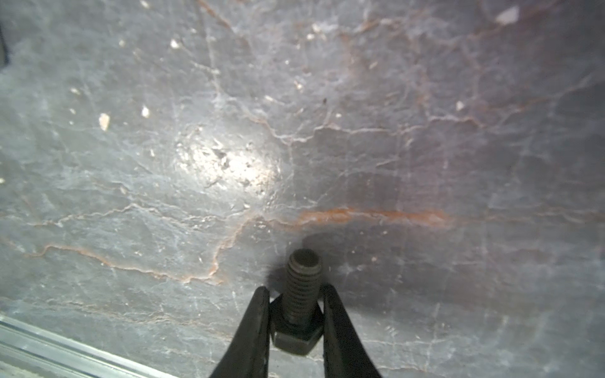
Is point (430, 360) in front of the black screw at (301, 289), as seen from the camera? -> Nope.
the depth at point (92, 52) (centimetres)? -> Approx. 7.2 cm.
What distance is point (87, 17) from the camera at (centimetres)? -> Approx. 6.8 cm.
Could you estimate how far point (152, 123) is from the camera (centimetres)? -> Approx. 7.8 cm.
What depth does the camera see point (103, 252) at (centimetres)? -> Approx. 10.8 cm.
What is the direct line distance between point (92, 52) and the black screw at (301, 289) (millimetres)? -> Approx. 106 mm.
